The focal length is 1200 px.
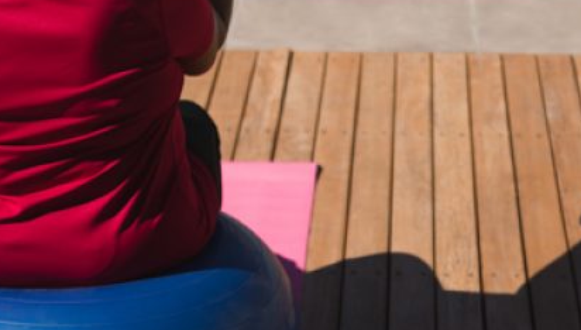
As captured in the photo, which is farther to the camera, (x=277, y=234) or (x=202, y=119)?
(x=277, y=234)

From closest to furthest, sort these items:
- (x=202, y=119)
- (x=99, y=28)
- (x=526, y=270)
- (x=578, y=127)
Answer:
(x=99, y=28) → (x=202, y=119) → (x=526, y=270) → (x=578, y=127)

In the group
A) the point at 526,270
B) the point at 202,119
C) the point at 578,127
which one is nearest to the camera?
the point at 202,119

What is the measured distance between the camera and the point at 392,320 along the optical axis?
2512 millimetres

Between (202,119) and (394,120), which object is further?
(394,120)

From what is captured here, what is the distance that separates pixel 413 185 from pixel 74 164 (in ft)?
4.51

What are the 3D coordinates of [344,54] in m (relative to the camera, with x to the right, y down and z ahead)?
(0.16, -0.32, 3.49)

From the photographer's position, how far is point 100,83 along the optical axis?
161 centimetres

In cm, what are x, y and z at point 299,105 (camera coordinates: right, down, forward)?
(3, -16, 326)

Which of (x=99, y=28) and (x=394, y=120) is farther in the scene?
(x=394, y=120)

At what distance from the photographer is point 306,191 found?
9.46 ft

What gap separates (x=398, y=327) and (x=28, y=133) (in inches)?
43.4

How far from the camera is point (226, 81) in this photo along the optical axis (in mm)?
3378

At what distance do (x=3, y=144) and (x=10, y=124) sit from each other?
0.12 ft

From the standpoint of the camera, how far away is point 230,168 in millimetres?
2963

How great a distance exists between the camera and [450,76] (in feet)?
11.0

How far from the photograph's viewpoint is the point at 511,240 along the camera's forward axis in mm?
2725

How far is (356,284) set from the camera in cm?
261

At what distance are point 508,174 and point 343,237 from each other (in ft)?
1.56

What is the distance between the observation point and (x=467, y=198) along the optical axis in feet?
9.38

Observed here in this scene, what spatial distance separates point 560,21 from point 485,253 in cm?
118

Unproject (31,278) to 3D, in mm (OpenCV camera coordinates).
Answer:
(-380, 167, 1789)

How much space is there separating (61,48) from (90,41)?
0.04 meters
